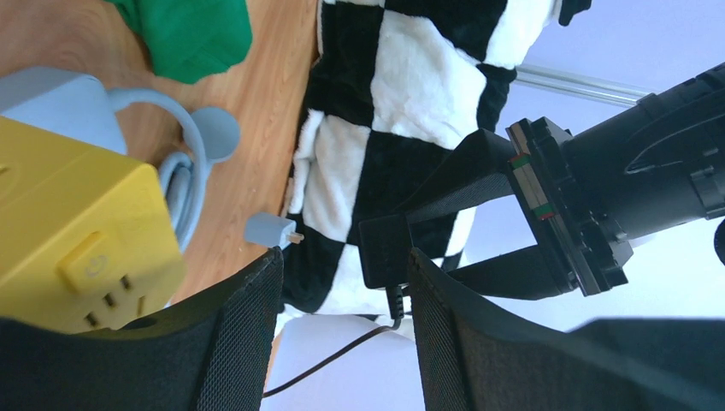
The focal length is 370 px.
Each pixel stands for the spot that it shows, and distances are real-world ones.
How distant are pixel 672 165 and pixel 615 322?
0.491ft

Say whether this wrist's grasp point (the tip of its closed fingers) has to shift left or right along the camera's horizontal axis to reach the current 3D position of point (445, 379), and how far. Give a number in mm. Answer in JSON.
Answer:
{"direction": "right", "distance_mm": 23}

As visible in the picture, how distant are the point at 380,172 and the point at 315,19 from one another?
195 mm

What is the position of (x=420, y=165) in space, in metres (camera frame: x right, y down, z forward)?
(0.076, -0.047, 0.459)

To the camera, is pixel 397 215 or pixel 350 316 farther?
pixel 350 316

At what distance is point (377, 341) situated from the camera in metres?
0.68

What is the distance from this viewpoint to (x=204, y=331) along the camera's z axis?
2.85 inches

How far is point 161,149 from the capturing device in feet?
0.77

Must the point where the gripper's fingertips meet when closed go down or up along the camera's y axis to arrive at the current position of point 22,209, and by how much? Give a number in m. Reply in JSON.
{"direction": "up", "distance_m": 0.018}

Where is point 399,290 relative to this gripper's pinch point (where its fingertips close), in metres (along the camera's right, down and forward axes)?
(0.025, 0.022, 0.027)

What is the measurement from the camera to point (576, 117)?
2.335 ft

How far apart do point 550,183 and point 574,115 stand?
2.205 feet

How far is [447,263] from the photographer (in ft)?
1.78

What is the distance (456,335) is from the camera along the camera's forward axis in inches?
2.65

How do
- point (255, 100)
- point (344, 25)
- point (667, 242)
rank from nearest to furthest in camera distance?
1. point (255, 100)
2. point (344, 25)
3. point (667, 242)

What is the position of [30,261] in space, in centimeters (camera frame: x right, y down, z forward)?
(-7.1, 1.3, 7.9)

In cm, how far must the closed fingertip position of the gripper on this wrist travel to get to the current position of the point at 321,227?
32.3

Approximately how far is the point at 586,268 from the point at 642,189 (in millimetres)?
40

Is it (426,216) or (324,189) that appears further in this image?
(324,189)

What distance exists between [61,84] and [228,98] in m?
0.16

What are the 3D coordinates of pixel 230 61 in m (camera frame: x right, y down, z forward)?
(-0.084, -0.092, 0.238)

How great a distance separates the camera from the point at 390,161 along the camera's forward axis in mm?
450

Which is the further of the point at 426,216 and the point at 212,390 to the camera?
the point at 426,216

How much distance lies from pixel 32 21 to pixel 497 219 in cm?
68.5

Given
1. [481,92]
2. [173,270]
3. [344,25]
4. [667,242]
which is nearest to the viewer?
[173,270]

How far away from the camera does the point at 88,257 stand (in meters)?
0.09

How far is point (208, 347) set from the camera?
0.07 metres
